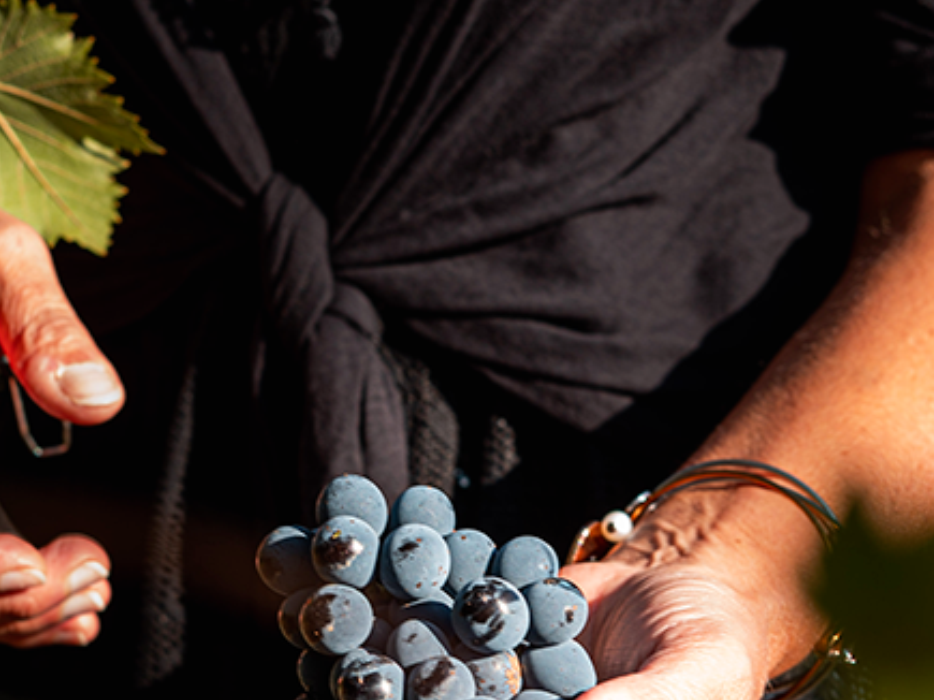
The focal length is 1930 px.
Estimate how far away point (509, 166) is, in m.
0.57
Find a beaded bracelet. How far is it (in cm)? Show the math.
Position in the image: (733, 477)
Edge pixels: (660, 484), (853, 660)
Apparent size = √((853 − 660)² + (660 − 484)²) = 261 px
Real size ≈ 7.0 cm
Depth = focal length × real size ÷ apparent size = 1930 × 7.0 ÷ 261 = 51.8 cm
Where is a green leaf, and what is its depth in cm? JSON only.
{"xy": [26, 123], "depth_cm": 58.0}
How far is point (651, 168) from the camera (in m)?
0.57
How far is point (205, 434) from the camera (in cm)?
61.1
